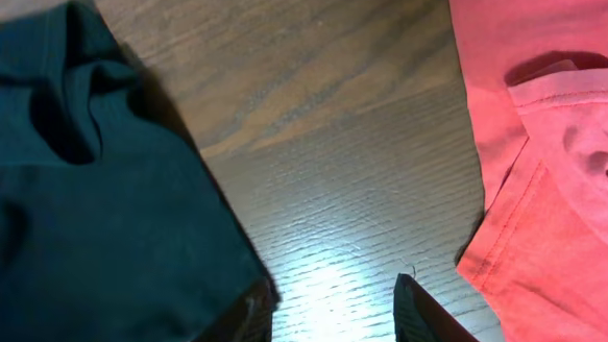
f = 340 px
### Would a robot that believes the black tee at pixel (94, 201) is further right than the red tee at pixel (564, 149) in this view be mistaken? Format: JSON
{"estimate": "yes"}

### Suppose a fan blew on the black tee at pixel (94, 201) from the side that faces the centre of the picture. Which way would it get pushed, left or right? Format: JSON
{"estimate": "left"}

### If x were measured rightward from the left edge, which of the red tee at pixel (564, 149) and the image centre would have the higher x, the centre or the object? Format: JSON
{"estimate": "the object"}

